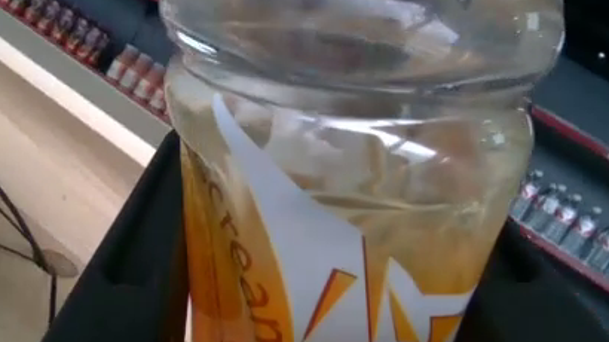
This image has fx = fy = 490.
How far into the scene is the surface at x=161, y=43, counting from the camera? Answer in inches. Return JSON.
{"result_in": 72.5}
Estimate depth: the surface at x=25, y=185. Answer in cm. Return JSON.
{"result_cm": 53.3}
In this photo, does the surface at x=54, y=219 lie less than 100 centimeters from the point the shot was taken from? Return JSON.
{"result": true}
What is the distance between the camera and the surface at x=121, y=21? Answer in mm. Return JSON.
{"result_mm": 1834}
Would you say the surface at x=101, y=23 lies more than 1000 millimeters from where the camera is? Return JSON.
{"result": true}
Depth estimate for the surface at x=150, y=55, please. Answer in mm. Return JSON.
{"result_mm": 1835}
